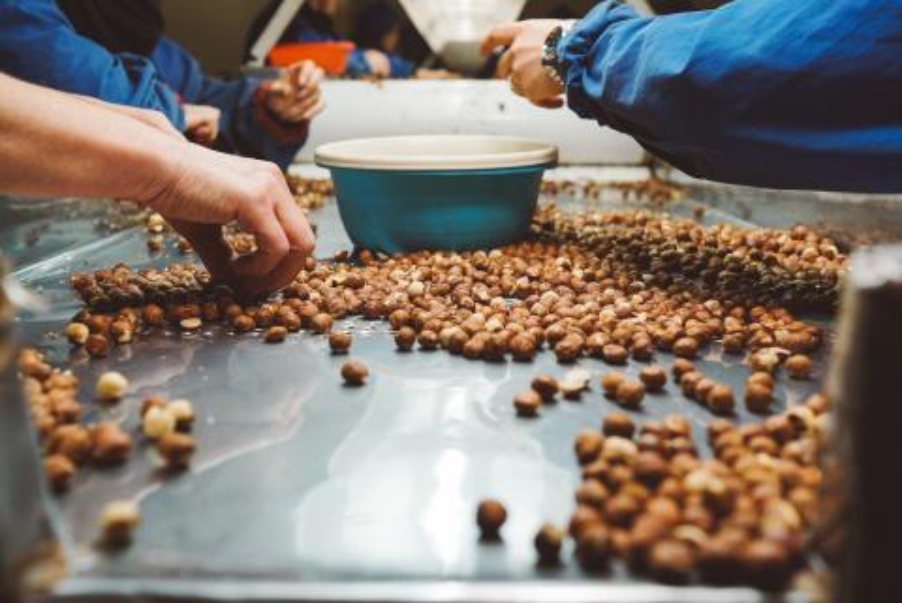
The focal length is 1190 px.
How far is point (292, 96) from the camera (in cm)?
166.1
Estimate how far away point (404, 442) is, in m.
0.90
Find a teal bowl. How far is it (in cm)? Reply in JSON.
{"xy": [436, 190], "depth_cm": 125.0}
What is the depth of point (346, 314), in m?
1.11
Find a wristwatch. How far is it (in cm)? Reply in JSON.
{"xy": [553, 53], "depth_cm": 125.3}
